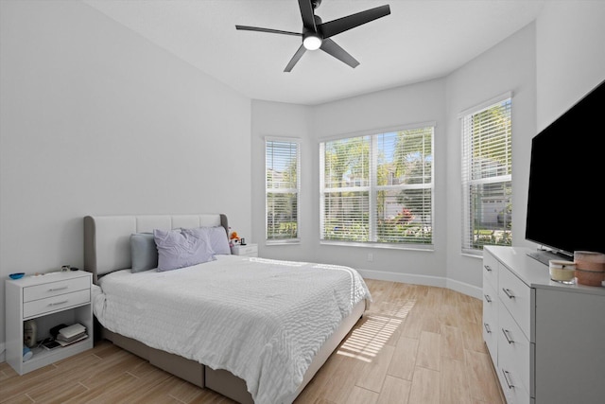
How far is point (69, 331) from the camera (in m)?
2.19
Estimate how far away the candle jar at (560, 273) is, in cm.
116.8
